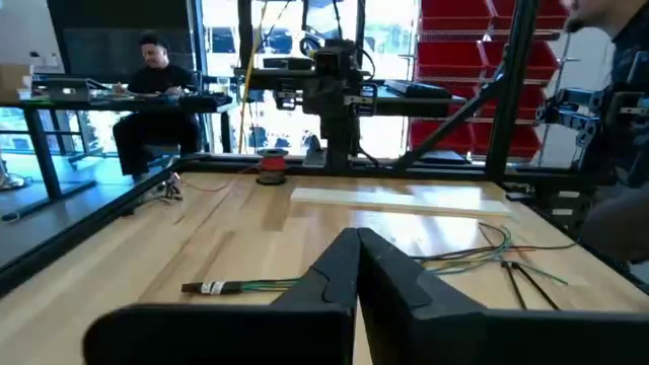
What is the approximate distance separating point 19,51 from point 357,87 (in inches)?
172.31

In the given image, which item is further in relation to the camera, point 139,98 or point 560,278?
point 139,98

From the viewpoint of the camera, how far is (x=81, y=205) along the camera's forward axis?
2781mm

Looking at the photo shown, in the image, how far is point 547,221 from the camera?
1.851 feet

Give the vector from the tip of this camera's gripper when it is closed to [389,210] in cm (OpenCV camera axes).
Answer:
(10.2, 2.5, 48.5)

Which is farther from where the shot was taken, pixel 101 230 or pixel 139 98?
pixel 139 98

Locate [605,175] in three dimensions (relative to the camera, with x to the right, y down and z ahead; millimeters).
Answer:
(665, -24, 776)

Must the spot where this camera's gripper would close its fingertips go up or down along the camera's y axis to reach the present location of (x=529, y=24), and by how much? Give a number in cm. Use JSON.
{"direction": "up", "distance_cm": 35.3}

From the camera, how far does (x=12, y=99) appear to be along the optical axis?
2.168 metres

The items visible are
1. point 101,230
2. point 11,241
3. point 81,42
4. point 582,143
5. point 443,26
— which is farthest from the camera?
point 81,42

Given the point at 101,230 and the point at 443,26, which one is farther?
the point at 443,26

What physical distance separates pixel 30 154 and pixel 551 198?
457.5 centimetres

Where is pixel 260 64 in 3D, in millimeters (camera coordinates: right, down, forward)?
(-259, -463, 1249)

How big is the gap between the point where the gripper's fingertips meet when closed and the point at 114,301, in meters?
0.357

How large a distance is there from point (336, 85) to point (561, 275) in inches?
16.93

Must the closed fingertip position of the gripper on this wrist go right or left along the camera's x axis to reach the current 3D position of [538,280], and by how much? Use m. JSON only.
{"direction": "right", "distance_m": 0.251}

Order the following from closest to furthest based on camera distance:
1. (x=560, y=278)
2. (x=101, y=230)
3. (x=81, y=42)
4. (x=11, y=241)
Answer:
(x=560, y=278)
(x=101, y=230)
(x=11, y=241)
(x=81, y=42)

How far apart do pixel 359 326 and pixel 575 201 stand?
2.391 feet

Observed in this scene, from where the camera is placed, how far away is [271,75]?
1.156 m

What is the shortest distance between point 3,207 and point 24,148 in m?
1.084

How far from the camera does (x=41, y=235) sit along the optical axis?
2.286 meters

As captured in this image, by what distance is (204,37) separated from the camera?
3.512m

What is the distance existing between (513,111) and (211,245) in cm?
67.6

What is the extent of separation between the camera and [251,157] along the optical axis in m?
0.845

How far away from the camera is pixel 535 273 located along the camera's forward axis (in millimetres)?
418

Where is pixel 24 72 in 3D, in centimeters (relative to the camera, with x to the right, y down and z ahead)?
(-206.5, -77.2, 221.7)

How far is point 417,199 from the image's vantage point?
645 mm
